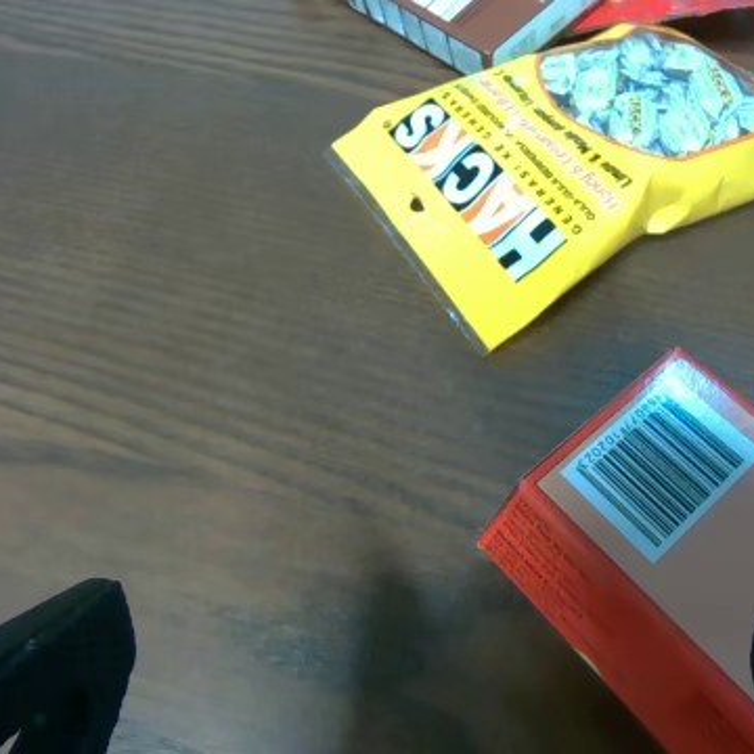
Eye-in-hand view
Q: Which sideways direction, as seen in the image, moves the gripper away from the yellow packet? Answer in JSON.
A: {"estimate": "left"}
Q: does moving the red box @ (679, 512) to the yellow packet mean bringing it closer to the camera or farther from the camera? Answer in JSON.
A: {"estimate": "farther"}
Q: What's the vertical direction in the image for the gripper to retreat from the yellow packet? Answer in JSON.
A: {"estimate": "down"}
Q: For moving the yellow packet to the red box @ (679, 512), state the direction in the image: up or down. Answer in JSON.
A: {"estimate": "down"}
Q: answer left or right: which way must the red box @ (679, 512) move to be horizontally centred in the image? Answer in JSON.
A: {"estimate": "left"}
